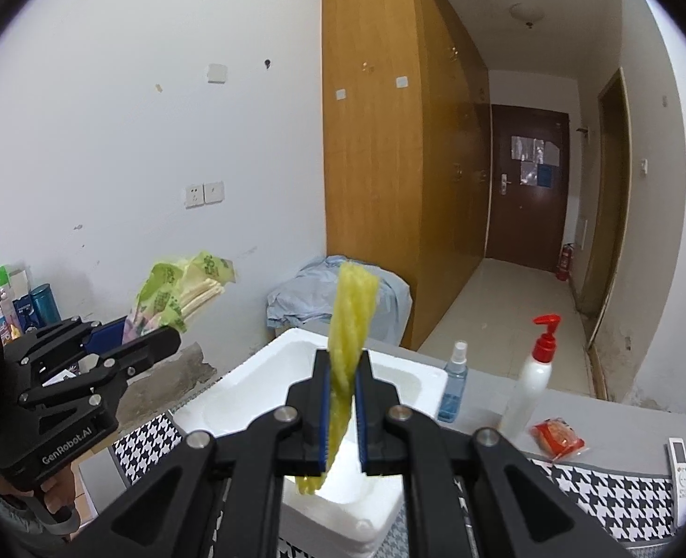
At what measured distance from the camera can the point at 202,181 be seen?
992 mm

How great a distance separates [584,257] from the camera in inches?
82.96

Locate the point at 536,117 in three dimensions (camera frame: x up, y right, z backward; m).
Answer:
(1.976, 2.347, -2.472)

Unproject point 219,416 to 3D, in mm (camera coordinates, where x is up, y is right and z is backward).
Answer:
(-117, -106, -208)

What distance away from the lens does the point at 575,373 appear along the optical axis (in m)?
1.320

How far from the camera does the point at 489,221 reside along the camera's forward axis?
10.888 ft

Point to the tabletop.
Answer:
[621,485]

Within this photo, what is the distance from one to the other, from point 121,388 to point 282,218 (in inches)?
53.01

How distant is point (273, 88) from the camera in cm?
112.1

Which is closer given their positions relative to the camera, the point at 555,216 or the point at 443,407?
the point at 443,407

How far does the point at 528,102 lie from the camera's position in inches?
96.63

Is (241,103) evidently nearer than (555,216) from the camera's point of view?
Yes

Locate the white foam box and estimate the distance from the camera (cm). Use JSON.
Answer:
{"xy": [372, 464], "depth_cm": 6.3}

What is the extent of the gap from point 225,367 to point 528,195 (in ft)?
11.815

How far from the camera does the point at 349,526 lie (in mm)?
114

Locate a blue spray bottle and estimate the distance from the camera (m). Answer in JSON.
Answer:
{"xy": [454, 387], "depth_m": 0.349}

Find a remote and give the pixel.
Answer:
(682, 466)

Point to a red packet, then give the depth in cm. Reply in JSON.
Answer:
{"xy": [558, 437], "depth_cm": 26.6}

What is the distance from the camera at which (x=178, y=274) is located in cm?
15.2

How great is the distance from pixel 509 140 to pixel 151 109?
11.869 ft

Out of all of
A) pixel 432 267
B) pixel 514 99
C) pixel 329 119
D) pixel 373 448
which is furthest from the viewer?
pixel 514 99

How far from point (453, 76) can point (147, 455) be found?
2.220m

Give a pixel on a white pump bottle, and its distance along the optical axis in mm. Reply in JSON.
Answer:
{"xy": [530, 377], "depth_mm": 254}
